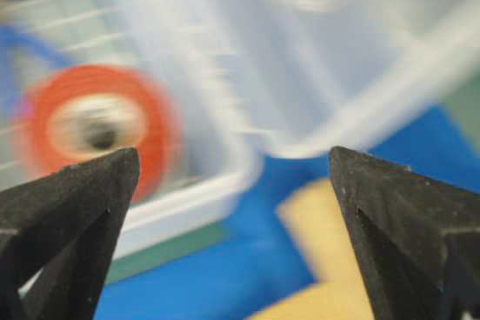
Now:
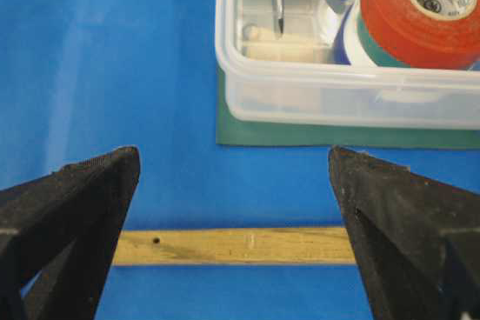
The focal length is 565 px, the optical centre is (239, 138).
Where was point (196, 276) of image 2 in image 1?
out of view
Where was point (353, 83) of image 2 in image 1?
hidden
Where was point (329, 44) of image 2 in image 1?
hidden
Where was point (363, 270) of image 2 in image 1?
on the gripper
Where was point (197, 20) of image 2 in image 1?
out of view
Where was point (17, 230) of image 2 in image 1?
on the gripper
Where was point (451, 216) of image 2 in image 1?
on the gripper
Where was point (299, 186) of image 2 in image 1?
out of view
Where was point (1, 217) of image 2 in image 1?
on the gripper
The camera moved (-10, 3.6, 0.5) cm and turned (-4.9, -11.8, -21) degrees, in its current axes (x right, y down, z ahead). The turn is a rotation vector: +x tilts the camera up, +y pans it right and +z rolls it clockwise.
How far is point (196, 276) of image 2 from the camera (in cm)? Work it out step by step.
Match in image 1: out of view, so can't triangulate
Depth by eye ≈ 30.9 cm
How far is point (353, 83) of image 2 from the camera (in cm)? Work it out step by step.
Match in image 1: hidden, so can't triangulate
Depth by eye ≈ 28.0 cm
